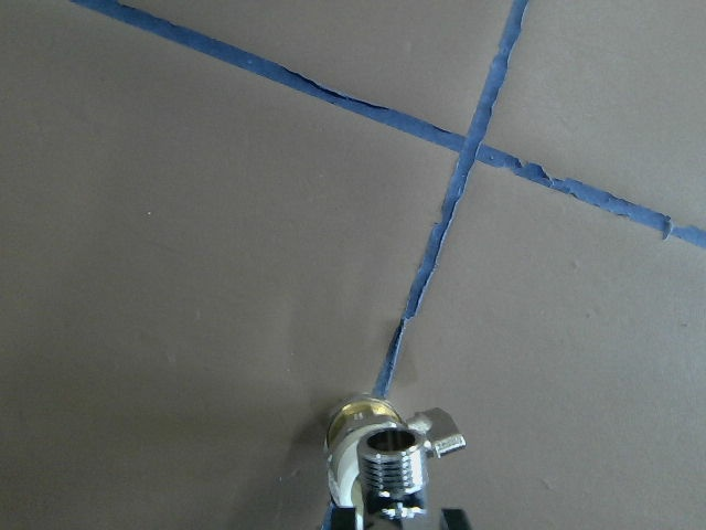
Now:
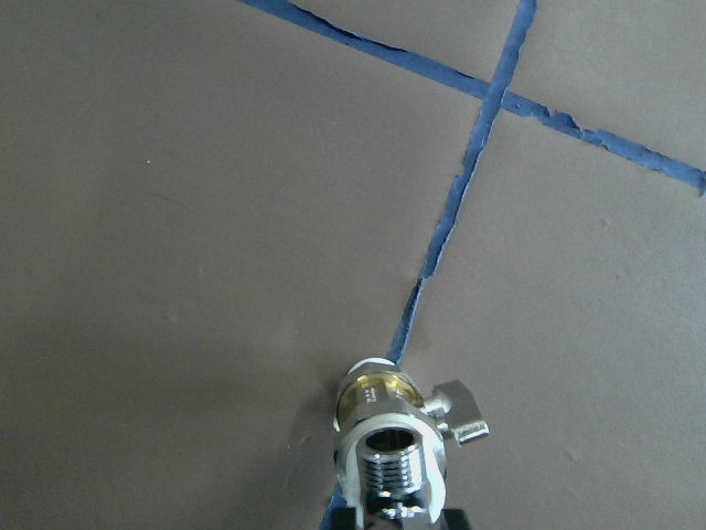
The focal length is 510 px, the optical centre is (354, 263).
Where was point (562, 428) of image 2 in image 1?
[538, 459]
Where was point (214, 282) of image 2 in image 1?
[210, 324]
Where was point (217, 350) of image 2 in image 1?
[213, 388]
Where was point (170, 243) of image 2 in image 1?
[169, 288]
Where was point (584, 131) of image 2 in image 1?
[553, 180]
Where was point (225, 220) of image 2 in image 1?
[221, 266]
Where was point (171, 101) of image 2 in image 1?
[171, 156]
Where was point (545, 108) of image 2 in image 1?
[517, 160]
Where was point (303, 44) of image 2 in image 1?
[293, 103]
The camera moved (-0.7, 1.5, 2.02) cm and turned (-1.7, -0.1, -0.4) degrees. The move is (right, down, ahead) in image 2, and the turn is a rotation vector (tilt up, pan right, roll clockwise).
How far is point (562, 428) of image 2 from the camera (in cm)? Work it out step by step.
In image 1: (538, 459)
Lens distortion: small
With the camera's turn undone = (538, 459) rotated by (1.7, 0.1, 0.4) degrees = (536, 443)
Disparity in x = 536 - 562 = -26 px
Pixels from centre = 536 - 354 = 182 px
Depth = (focal length * move right - pixels from centre * move ahead) / disparity = (510 * (-0.7) - 182 * 2.02) / (-26) = (-357 - 367.64) / (-26) = -724.64 / (-26) = 27.9 cm
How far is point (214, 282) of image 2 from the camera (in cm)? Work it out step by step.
In image 1: (210, 324)
Lens distortion: small
With the camera's turn undone = (210, 324) rotated by (1.7, 0.1, 0.4) degrees = (211, 308)
Disparity in y = 308 - 282 = 26 px
Pixels from centre = 308 - 263 = 45 px
Depth = (focal length * move down - pixels from centre * move ahead) / disparity = (510 * 1.5 - 45 * 2.02) / 26 = (765 - 90.9) / 26 = 674.1 / 26 = 25.9 cm
